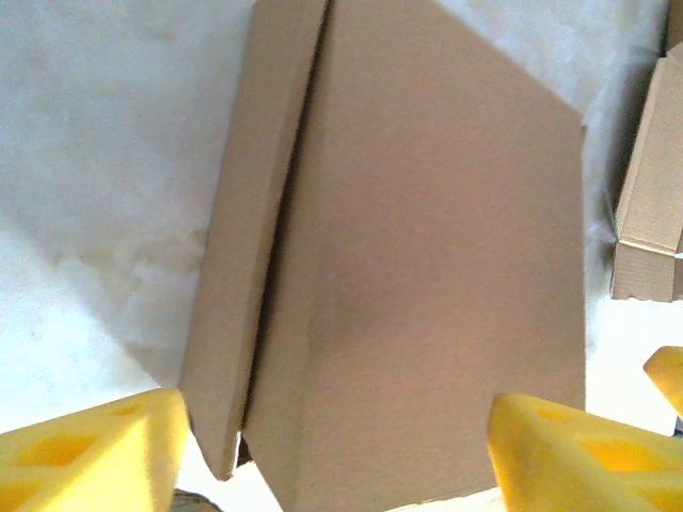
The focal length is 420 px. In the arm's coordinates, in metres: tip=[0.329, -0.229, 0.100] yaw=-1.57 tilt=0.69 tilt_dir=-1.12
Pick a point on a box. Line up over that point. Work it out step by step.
Box: pixel (423, 292)
Going straight down, the gripper lands at: (317, 397)
Gap right in the image ≈ 0.040 m
Gap up in the image ≈ 0.019 m
Image right, in the arm's axes = (cos(yaw), sin(yaw)) = (cos(-1.57), sin(-1.57)) = (0.001, -1.000)
Image up, in the arm's axes = (-sin(yaw), cos(yaw)) = (1.000, 0.001)
Move = gap right × image right + gap up × image up = 0.040 × (0.001, -1.000) + 0.019 × (1.000, 0.001) = (0.019, -0.040) m
Goal = tip + move = (0.329, -0.229) + (0.019, -0.040) = (0.348, -0.269) m
Distance to move = √(0.019² + (-0.040)²) = 0.044 m
Already lined up (within 0.02 m)? 0.044 ≥ 0.02, so no
